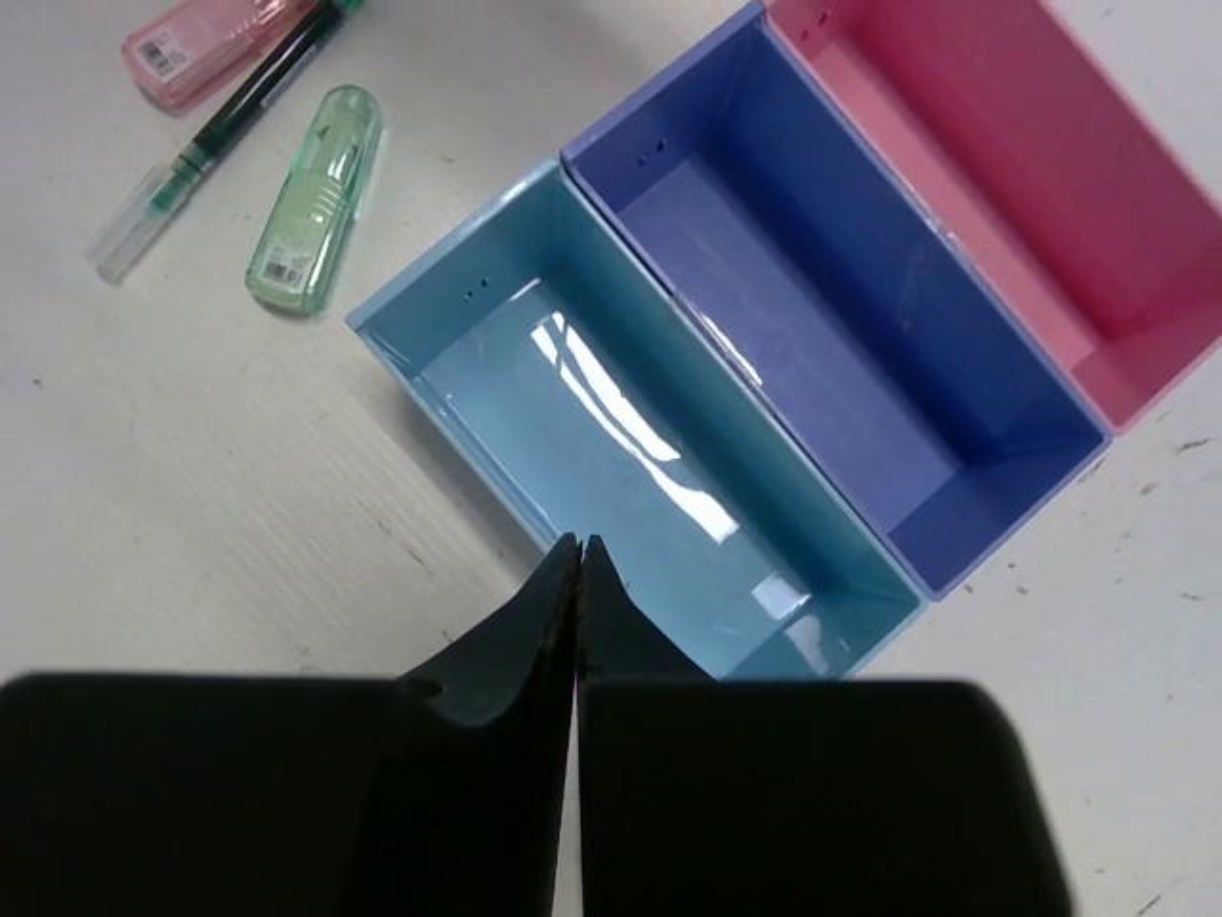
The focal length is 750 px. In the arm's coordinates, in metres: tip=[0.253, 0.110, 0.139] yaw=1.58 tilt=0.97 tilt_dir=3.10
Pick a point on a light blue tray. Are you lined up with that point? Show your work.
Light blue tray: at (527, 333)
Spot straight below the gripper: (569, 540)
Error right in the image ~ -0.017 m
Error up in the image ~ 0.076 m
Image right, in the arm's axes = (cos(yaw), sin(yaw)) = (cos(1.58), sin(1.58)) = (-0.009, 1.000)
Image up, in the arm's axes = (-sin(yaw), cos(yaw)) = (-1.000, -0.009)
Move = error right * image right + error up * image up = -0.017 * (-0.009, 1.000) + 0.076 * (-1.000, -0.009) = (-0.076, -0.018) m
Target = tip + move = (0.253, 0.110) + (-0.076, -0.018) = (0.177, 0.092) m
Distance to move = sqrt((-0.076)**2 + (-0.018)**2) = 0.078 m
Lined up (within 0.02 m)? 0.078 >= 0.02, so no
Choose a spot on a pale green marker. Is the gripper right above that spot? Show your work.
Pale green marker: at (298, 253)
Spot straight below the gripper: (569, 540)
Error right in the image ~ -0.098 m
Error up in the image ~ 0.100 m
Image right, in the arm's axes = (cos(yaw), sin(yaw)) = (cos(1.58), sin(1.58)) = (-0.009, 1.000)
Image up, in the arm's axes = (-sin(yaw), cos(yaw)) = (-1.000, -0.009)
Move = error right * image right + error up * image up = -0.098 * (-0.009, 1.000) + 0.100 * (-1.000, -0.009) = (-0.099, -0.099) m
Target = tip + move = (0.253, 0.110) + (-0.099, -0.099) = (0.154, 0.011) m
Distance to move = sqrt((-0.099)**2 + (-0.099)**2) = 0.140 m
Lined up (within 0.02 m)? 0.140 >= 0.02, so no
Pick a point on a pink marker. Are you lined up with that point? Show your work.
Pink marker: at (184, 56)
Spot straight below the gripper: (569, 540)
Error right in the image ~ -0.141 m
Error up in the image ~ 0.170 m
Image right, in the arm's axes = (cos(yaw), sin(yaw)) = (cos(1.58), sin(1.58)) = (-0.009, 1.000)
Image up, in the arm's axes = (-sin(yaw), cos(yaw)) = (-1.000, -0.009)
Move = error right * image right + error up * image up = -0.141 * (-0.009, 1.000) + 0.170 * (-1.000, -0.009) = (-0.169, -0.143) m
Target = tip + move = (0.253, 0.110) + (-0.169, -0.143) = (0.084, -0.033) m
Distance to move = sqrt((-0.169)**2 + (-0.143)**2) = 0.221 m
Lined up (within 0.02 m)? 0.221 >= 0.02, so no
